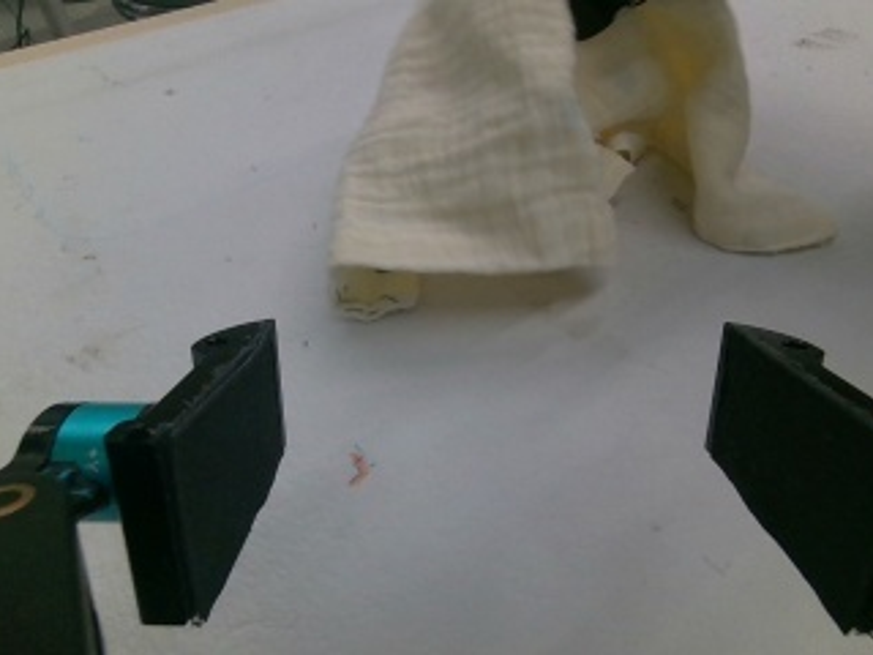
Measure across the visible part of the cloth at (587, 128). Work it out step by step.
Physical size ~ 16.5 cm
Endpoints: (345, 168), (749, 102)
Size in pixels = sqrt((749 - 345)**2 + (168 - 102)**2) = 409 px
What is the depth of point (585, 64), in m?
0.264
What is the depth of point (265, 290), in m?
0.230
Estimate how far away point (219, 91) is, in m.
0.341
